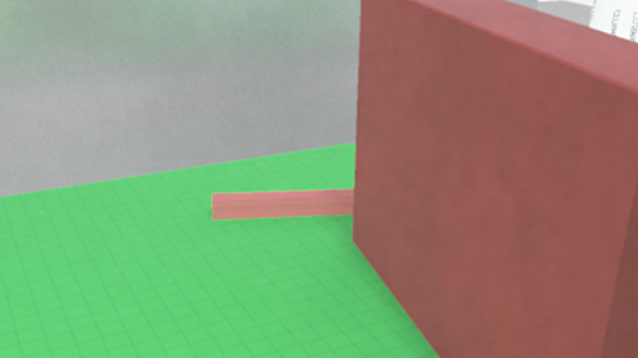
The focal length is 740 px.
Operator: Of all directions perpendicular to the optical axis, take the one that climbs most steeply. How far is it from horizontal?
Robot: 68 deg
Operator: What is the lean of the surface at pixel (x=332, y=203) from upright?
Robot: 0 deg
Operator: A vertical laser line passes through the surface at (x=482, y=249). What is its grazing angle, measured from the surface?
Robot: 0 deg
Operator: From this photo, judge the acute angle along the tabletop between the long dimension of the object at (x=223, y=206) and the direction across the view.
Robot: 7 deg
